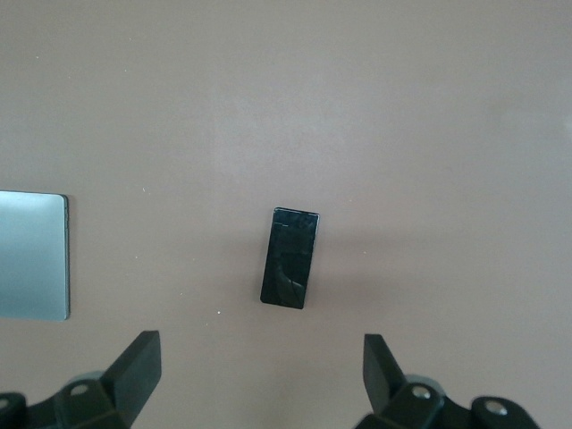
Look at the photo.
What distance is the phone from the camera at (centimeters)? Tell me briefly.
Maybe 55.2 cm.
